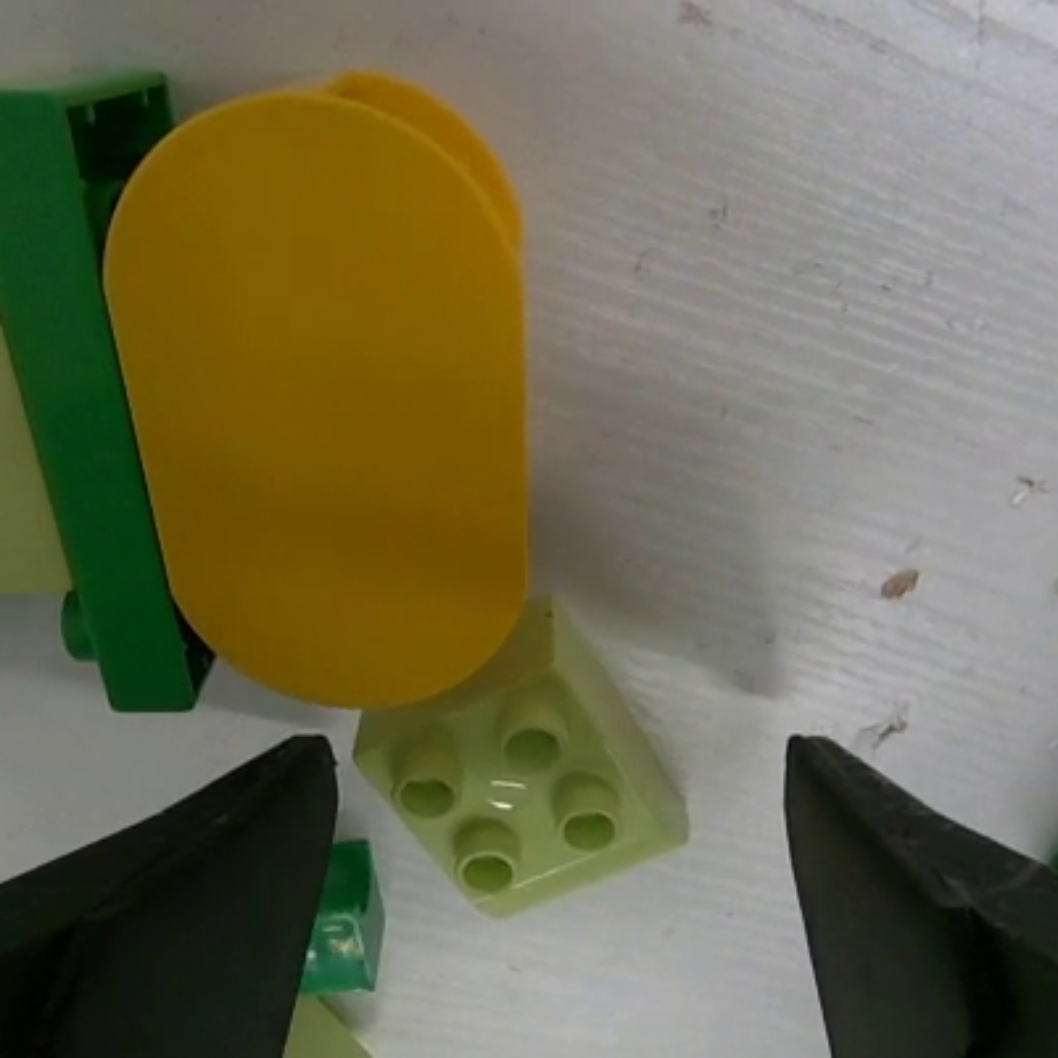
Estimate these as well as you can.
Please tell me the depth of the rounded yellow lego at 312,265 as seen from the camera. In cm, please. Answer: About 9.2 cm from the camera.
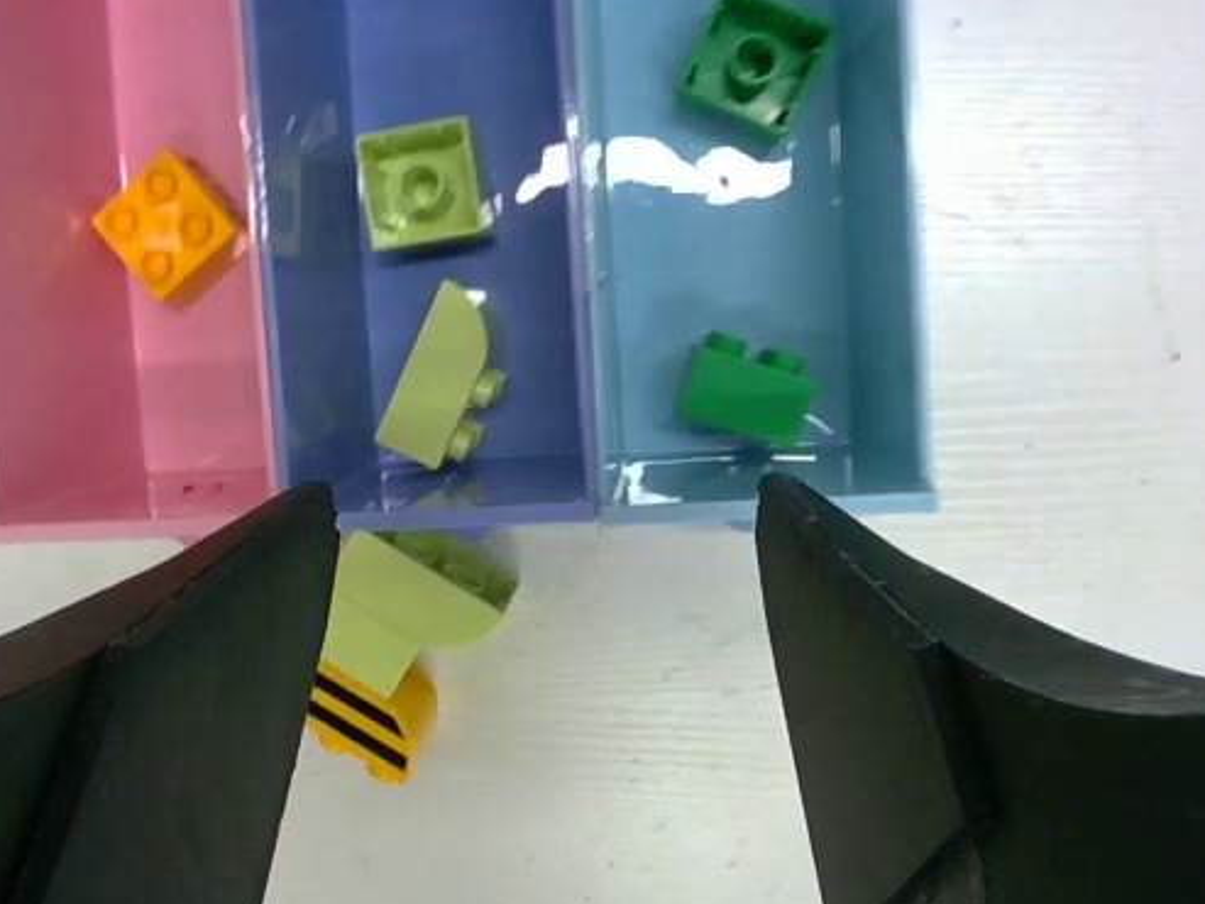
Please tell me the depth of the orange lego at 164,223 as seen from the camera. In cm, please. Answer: About 27.4 cm from the camera.
